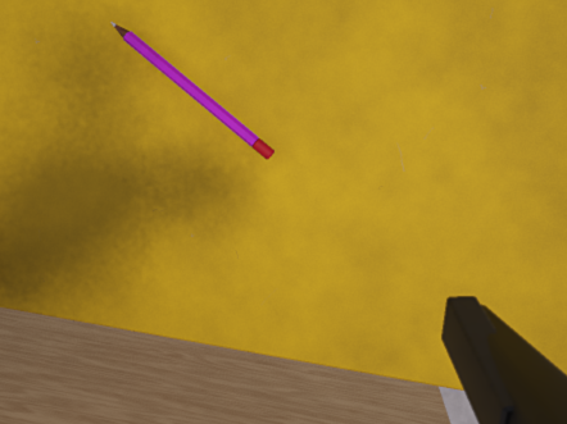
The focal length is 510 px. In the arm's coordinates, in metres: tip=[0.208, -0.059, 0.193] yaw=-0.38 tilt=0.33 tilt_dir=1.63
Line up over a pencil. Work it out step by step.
Pencil: pixel (195, 92)
Where the gripper would land: (307, 171)
Offset right in the image ≈ -0.072 m
Offset up in the image ≈ 0.052 m
Image right, in the arm's axes = (cos(yaw), sin(yaw)) = (cos(-0.38), sin(-0.38)) = (0.929, -0.371)
Image up, in the arm's axes = (-sin(yaw), cos(yaw)) = (0.371, 0.929)
Move = offset right × image right + offset up × image up = -0.072 × (0.929, -0.371) + 0.052 × (0.371, 0.929) = (-0.048, 0.075) m
New position = tip + move = (0.208, -0.059) + (-0.048, 0.075) = (0.160, 0.016) m
Length of the move = √((-0.048)² + 0.075²) = 0.089 m
Lined up to begin with (within 0.02 m)? 0.089 ≥ 0.02, so no
